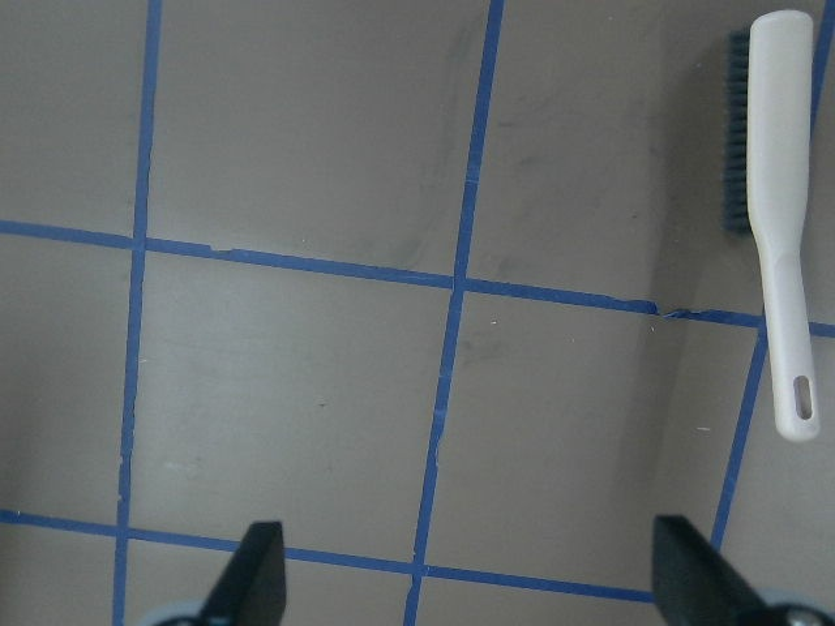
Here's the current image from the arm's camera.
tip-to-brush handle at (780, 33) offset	21.5 centimetres right; 21.4 centimetres up; 23.8 centimetres forward
